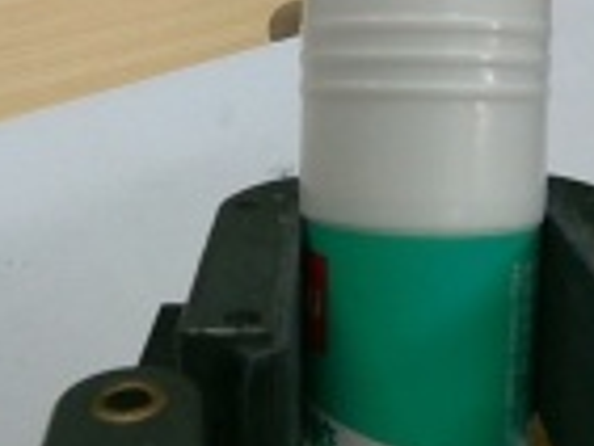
The camera is separated from the green glue stick at column 423, row 317 by 8.0 cm.
The camera is separated from point column 478, row 284 by 8.0 cm.
The camera is separated from point column 162, row 153 by 25.3 cm.
The camera is separated from point column 65, row 178 by 24.1 cm.
The camera is separated from point column 486, row 82 by 7.8 cm.
The camera is separated from point column 187, row 44 by 31.9 cm.
The z-distance from the camera to point column 18, row 145 is 24.6 cm.
From the viewpoint of this photo, point column 166, row 94 is 26.9 cm away.
